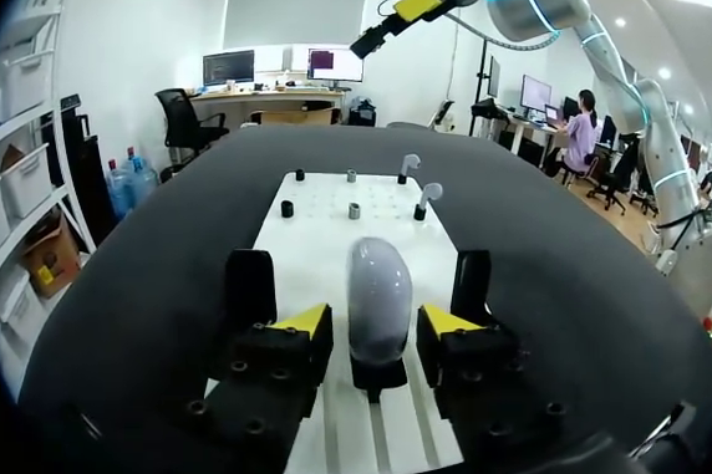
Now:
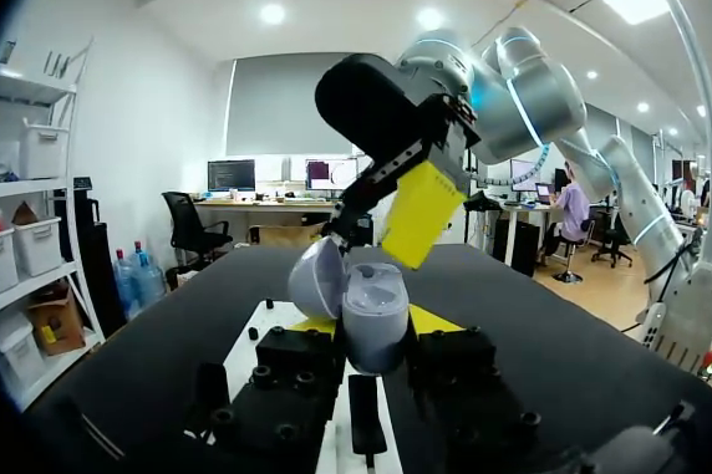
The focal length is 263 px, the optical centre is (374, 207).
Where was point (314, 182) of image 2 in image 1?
[316, 71]
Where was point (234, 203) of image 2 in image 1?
[232, 94]
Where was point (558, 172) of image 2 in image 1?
[568, 100]
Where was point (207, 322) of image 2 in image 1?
[220, 204]
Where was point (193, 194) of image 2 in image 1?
[188, 90]
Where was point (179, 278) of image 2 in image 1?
[175, 174]
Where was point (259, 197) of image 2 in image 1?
[258, 87]
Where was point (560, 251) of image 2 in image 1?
[559, 177]
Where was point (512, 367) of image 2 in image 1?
[575, 265]
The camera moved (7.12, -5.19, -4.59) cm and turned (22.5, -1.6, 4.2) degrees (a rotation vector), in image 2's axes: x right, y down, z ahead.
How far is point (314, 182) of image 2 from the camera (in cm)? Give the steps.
Match in image 1: (316, 71)
Lens distortion: too large to triangulate
Estimated depth ≈ 259.5 cm
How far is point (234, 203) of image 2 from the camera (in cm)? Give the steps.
Match in image 1: (232, 94)
Lens distortion: too large to triangulate
Estimated depth ≈ 215.1 cm
